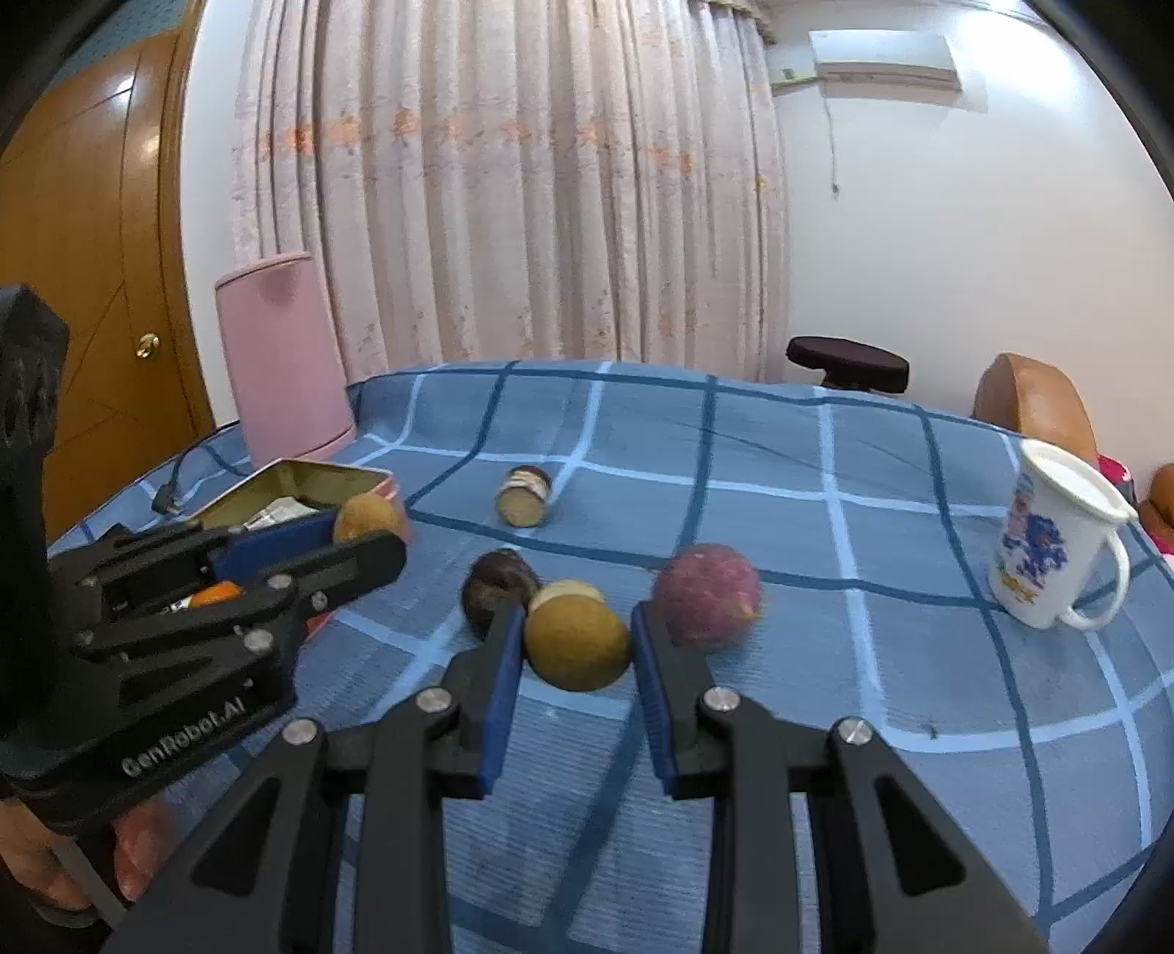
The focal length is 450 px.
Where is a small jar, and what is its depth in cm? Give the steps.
Pixel: (523, 494)
Edge pixels: (519, 528), (526, 465)
Span in pixels = sqrt((526 - 519)**2 + (528 - 465)**2) = 63 px
True span ~ 4.2 cm
Depth = focal length * true span / span in pixels = 450 * 4.2 / 63 = 30.0 cm
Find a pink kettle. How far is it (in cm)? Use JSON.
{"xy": [283, 359], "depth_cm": 36.9}
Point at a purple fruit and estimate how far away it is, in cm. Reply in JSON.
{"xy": [706, 595], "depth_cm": 17.8}
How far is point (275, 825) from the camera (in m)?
0.041
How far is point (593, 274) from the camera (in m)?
1.308
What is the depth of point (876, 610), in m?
0.200
